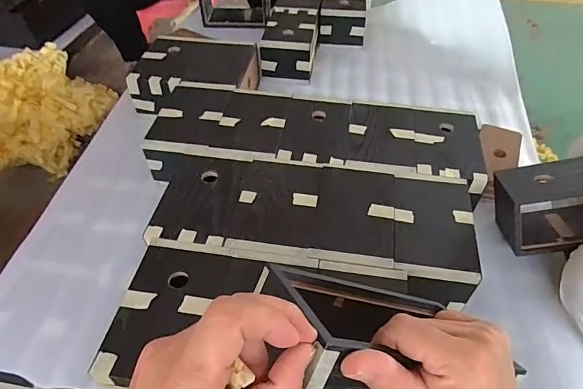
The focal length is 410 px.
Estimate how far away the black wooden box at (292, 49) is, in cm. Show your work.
Edge pixels: (288, 9), (288, 79)
Physical size ≈ 20.1 cm
Apparent size = 79 - 9 = 70 px
Distance = focal length * physical size / apparent size = 410 * 20.1 / 70 = 117.7 cm
